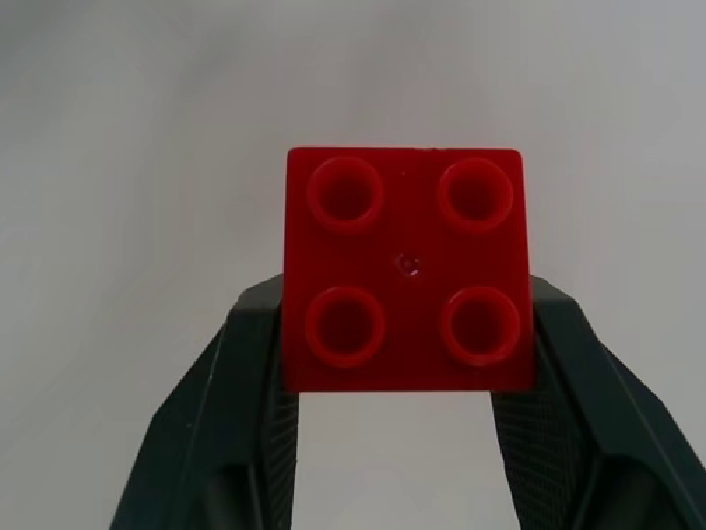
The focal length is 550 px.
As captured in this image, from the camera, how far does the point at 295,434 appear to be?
0.264ft

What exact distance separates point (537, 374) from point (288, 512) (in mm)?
38

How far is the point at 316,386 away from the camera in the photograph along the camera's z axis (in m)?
0.073

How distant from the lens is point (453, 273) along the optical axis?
7.4 cm

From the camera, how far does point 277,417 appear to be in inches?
2.70

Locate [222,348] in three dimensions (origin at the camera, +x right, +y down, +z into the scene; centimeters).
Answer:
(-1.6, 1.0, 6.9)

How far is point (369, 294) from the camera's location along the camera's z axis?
0.071m

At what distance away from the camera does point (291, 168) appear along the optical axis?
0.245ft

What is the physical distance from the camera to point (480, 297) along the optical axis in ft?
0.236

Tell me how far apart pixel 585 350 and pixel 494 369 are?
0.46 inches

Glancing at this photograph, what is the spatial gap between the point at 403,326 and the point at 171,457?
3.2 cm

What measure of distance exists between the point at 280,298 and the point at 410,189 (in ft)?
0.080

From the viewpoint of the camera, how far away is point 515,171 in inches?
2.90

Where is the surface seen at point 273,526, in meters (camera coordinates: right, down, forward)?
(-0.009, 0.031, 0.067)

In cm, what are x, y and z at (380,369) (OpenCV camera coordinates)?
(0.4, 1.4, 7.3)

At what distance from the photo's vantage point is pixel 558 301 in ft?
0.244
